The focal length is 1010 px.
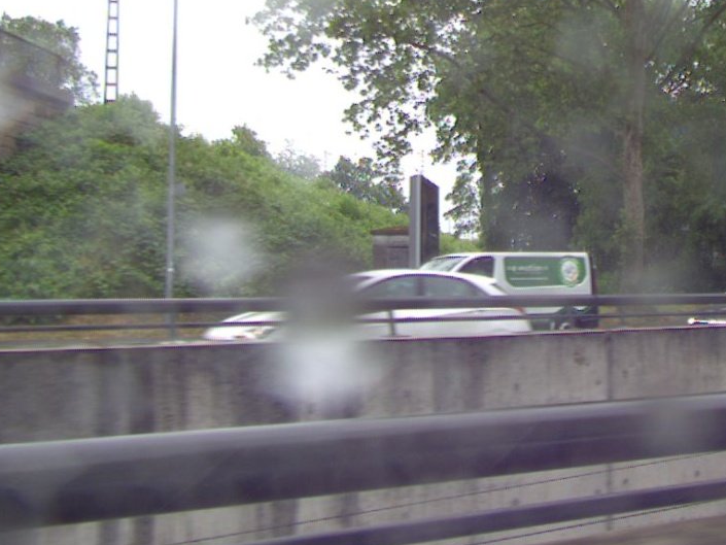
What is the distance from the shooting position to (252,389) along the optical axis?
398 inches

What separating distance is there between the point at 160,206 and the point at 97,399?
16801mm

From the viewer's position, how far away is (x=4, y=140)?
1079 inches

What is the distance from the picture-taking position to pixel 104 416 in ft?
31.2

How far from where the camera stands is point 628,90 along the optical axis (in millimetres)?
29024

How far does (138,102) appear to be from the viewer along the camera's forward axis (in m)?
32.1

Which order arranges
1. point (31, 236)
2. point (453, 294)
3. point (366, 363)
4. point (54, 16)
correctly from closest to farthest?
point (366, 363) < point (453, 294) < point (31, 236) < point (54, 16)

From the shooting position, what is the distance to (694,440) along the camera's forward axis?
41.3ft

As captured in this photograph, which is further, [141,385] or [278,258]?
[278,258]

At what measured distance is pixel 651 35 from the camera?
30.6 meters

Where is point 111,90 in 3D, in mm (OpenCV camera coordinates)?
(-7713, -5449, 32074)

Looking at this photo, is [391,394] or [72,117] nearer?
[391,394]

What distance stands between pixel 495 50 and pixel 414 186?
4.58 meters

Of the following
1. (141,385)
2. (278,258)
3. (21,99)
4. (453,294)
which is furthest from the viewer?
(21,99)

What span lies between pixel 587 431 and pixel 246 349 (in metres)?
4.36

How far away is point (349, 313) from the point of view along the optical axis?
1107 centimetres

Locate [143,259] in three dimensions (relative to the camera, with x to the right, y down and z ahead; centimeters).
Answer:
(-510, -31, 2444)

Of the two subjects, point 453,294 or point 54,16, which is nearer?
point 453,294

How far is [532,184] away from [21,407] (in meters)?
63.1

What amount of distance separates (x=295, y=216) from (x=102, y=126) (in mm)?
6032

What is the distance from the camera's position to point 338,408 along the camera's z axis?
10475mm

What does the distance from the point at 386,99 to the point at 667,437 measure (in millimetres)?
18526

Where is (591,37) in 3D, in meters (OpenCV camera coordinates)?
(6.92, -6.81, 29.89)
